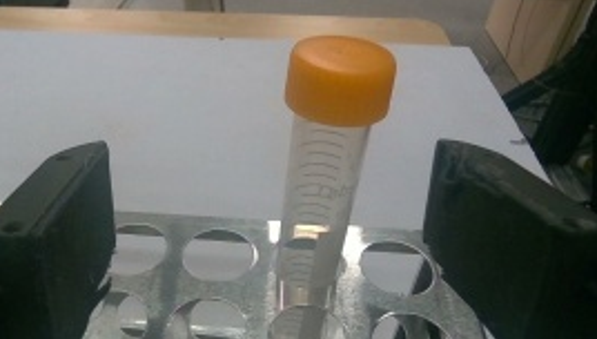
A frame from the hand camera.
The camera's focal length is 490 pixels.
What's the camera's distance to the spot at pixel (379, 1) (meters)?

The depth is 2.346m.

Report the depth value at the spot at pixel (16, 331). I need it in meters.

The depth is 0.067m.

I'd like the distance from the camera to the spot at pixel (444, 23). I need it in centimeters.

I'd say 218.4cm.

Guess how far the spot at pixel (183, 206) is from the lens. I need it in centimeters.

The depth is 24.3cm.

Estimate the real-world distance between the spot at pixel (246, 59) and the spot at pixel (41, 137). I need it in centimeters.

About 16.3cm.

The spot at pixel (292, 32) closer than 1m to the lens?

yes

